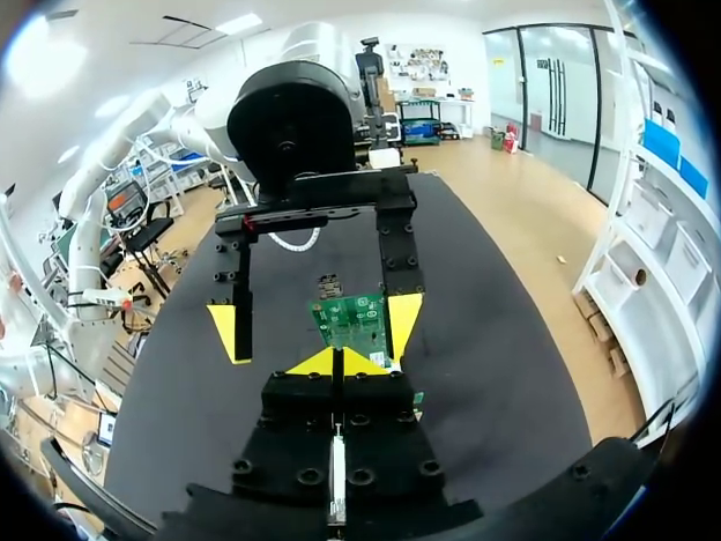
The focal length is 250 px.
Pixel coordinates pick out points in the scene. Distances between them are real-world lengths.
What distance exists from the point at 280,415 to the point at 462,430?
224 millimetres

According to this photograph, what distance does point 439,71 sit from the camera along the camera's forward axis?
2762 millimetres

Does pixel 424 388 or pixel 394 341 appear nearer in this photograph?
pixel 394 341

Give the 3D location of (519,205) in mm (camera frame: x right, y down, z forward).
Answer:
(1458, -577, 1826)

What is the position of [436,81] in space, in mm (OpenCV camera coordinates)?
(1265, -2991, 2891)

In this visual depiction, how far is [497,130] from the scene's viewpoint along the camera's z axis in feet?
9.60

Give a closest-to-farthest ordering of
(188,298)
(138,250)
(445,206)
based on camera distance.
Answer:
1. (188,298)
2. (445,206)
3. (138,250)

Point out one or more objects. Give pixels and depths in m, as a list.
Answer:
- board [354,317]: 0.180 m

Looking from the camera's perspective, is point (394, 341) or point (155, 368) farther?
point (155, 368)

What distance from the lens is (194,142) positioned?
1.010ft

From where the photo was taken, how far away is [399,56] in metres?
2.56

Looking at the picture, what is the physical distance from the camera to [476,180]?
7.300ft

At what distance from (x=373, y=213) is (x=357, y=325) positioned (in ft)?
1.27

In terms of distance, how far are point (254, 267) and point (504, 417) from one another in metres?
0.47

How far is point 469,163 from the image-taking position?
2594 mm

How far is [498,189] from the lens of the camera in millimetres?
2065

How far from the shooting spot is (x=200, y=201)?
3.06m

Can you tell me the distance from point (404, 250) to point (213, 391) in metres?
0.31
